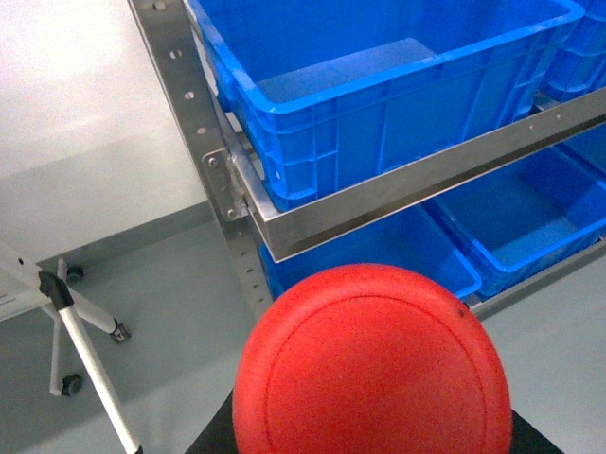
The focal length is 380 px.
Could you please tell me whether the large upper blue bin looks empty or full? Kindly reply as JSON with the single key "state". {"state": "empty"}
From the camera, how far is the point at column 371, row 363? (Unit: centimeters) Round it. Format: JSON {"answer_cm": 7}
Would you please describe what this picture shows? A glossy red dome fills the lower foreground, with blue plastic bins on a metal rack, a grey floor and a white wall behind it.
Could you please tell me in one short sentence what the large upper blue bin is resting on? The large upper blue bin is resting on a metal rack.
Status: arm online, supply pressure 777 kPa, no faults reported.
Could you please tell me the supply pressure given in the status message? 777 kPa
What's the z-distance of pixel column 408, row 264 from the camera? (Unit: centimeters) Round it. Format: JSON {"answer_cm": 104}
